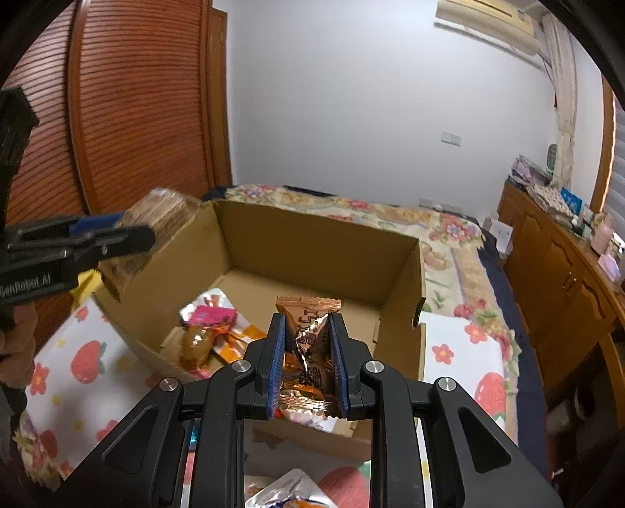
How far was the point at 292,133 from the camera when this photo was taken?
74.72 inches

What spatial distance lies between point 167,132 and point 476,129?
82.25 inches

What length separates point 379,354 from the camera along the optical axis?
0.255 metres

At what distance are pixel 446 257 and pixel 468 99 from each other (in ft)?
4.689

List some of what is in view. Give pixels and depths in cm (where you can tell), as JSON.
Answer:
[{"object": "orange-and-white wrapper", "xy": [238, 344], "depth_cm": 26.8}, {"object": "crinkled copper-orange snack packet", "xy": [309, 340], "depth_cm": 11.3}, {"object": "flowered cloth", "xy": [70, 352]}, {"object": "small brown sweet", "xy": [197, 344], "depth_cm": 24.1}, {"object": "pink-labelled packet", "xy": [213, 315], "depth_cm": 29.3}]

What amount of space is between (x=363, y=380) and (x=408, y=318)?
0.154 m

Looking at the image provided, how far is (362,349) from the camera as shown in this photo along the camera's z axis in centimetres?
9.3

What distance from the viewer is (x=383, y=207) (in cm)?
123.3

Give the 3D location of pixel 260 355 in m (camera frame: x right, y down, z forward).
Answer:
(-0.018, 0.038, 0.089)

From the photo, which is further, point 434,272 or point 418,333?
point 434,272

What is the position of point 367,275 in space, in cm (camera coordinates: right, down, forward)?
(8.5, 2.3, 32.4)

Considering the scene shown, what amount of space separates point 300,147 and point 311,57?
839 millimetres

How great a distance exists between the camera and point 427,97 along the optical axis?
1.369 m

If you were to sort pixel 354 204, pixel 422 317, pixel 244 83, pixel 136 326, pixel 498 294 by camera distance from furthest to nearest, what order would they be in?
pixel 244 83 → pixel 354 204 → pixel 498 294 → pixel 422 317 → pixel 136 326

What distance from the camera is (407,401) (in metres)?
0.061

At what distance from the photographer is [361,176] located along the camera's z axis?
1.947 metres

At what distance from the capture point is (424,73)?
1.253 m

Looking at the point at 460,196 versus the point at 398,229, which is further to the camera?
the point at 460,196
